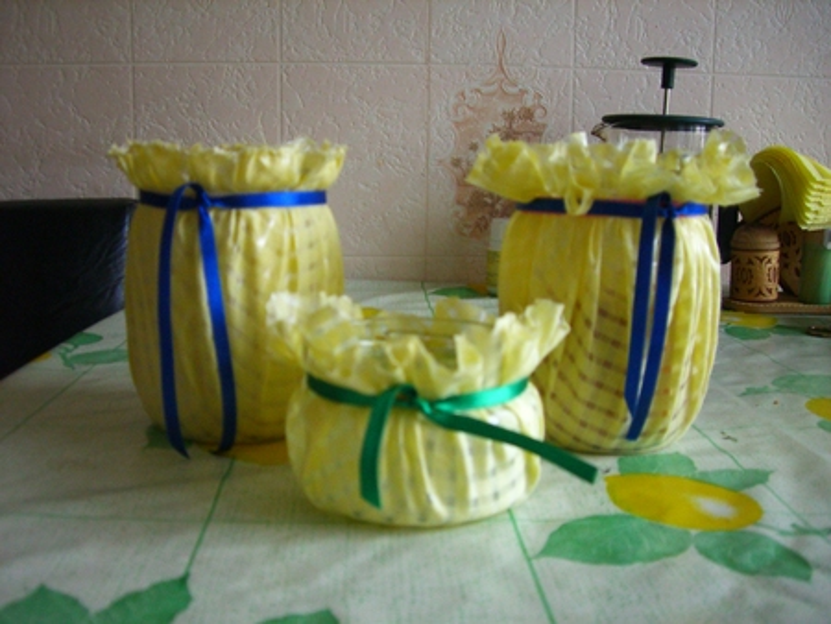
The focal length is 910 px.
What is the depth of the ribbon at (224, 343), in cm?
45.9
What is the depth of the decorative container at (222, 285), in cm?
46.4
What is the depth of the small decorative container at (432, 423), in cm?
37.6
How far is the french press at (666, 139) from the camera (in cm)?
84.4
